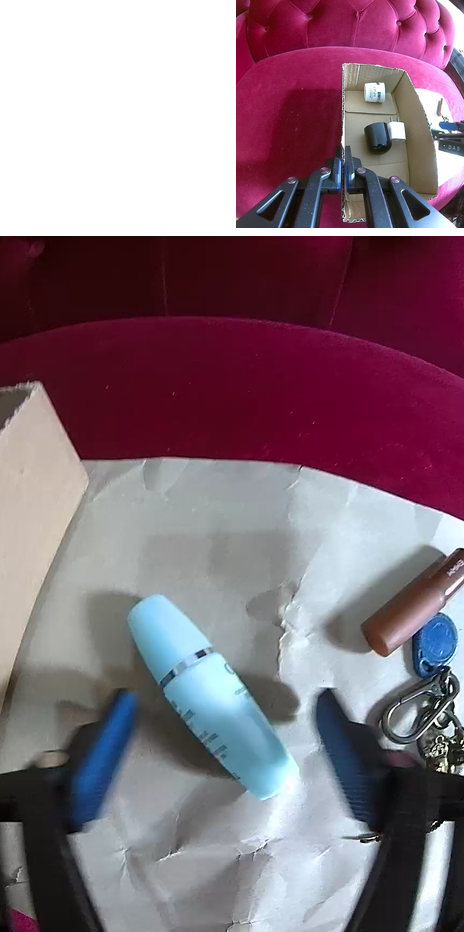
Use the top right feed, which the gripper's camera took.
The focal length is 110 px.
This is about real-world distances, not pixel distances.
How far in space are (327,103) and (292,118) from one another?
82 millimetres

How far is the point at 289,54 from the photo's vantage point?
0.336 metres

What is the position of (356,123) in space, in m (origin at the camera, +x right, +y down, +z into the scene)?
(0.012, 0.017, 0.196)

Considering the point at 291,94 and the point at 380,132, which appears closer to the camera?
the point at 380,132

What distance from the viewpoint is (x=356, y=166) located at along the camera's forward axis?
0.083 meters

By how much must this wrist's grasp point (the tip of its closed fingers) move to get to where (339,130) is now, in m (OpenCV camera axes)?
(-0.011, -0.011, 0.067)

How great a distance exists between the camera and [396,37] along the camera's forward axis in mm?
362

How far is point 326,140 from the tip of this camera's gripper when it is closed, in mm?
65

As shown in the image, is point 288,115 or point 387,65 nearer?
point 288,115

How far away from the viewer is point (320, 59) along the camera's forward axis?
1.038 feet

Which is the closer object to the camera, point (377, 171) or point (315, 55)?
point (377, 171)

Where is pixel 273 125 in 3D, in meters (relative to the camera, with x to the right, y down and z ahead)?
(-0.160, 0.022, 0.184)

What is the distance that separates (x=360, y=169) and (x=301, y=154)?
0.132 meters

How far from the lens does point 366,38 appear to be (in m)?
0.374

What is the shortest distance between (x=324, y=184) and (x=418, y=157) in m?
0.156

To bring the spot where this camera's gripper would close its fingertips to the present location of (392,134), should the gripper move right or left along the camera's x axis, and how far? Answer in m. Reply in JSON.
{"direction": "right", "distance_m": 0.080}

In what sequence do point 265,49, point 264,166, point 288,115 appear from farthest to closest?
point 265,49
point 288,115
point 264,166

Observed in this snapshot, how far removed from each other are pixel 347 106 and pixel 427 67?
509mm

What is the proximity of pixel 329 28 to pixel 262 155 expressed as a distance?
43.1cm

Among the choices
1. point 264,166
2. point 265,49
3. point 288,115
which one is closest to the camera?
point 264,166

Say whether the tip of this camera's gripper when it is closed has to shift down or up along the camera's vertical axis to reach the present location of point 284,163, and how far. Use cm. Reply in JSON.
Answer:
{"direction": "down", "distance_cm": 4.8}

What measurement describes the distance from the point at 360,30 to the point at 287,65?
31.3cm

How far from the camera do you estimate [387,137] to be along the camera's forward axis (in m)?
0.157

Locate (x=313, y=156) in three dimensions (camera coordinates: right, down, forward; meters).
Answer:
(-0.062, 0.072, 0.166)

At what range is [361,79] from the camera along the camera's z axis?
0.720 ft

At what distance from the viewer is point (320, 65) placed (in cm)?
29.9

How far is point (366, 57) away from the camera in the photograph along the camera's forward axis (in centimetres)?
34.6
